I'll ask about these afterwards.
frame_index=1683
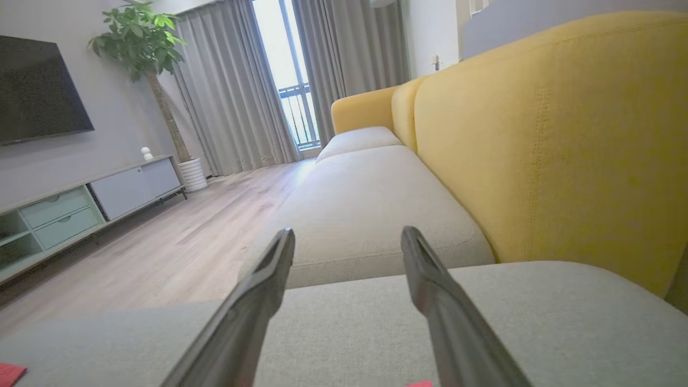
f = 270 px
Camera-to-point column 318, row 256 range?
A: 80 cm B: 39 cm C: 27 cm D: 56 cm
D
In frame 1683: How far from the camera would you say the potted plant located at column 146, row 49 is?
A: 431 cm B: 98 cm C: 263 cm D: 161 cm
C
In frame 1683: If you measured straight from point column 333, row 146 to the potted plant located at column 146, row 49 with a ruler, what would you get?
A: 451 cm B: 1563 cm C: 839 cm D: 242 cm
D
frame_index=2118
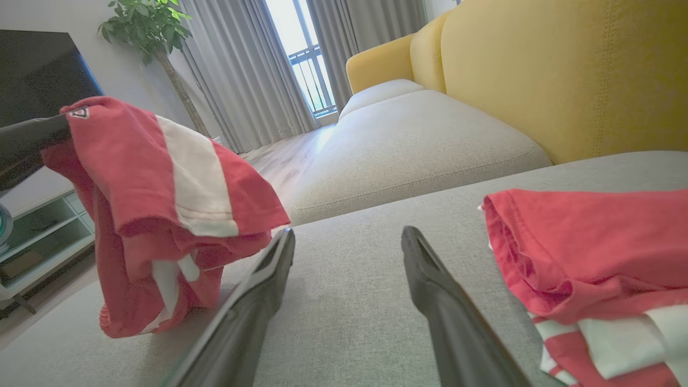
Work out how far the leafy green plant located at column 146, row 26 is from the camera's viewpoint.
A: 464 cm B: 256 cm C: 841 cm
B
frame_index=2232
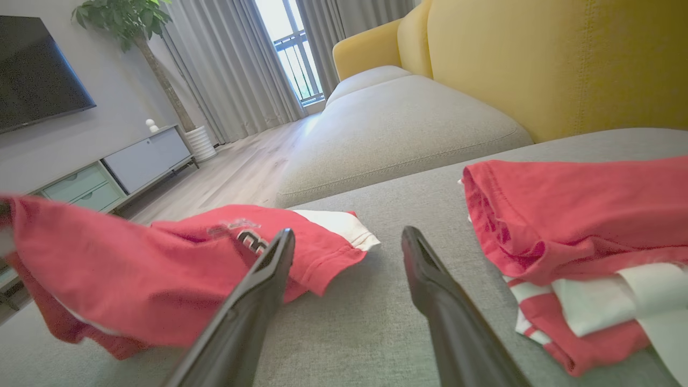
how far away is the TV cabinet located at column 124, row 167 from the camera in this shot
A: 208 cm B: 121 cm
A
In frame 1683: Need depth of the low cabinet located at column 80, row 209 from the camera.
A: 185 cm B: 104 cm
A
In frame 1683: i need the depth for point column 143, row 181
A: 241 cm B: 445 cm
A
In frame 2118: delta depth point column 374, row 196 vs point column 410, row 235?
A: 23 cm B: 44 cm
B
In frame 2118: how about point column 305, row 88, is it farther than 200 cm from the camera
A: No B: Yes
B
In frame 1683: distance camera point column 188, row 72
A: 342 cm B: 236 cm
A
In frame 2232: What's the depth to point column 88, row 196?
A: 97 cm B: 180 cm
B
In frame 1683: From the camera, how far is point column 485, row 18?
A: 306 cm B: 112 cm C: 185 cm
B
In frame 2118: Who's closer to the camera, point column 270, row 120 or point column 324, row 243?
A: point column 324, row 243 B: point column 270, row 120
A
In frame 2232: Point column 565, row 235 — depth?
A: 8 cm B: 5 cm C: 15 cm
C
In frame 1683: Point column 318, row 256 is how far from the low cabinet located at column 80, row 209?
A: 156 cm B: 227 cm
B
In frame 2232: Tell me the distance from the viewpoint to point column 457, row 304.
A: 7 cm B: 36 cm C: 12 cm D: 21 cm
A
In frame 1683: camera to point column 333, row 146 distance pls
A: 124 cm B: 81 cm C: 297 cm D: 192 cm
D
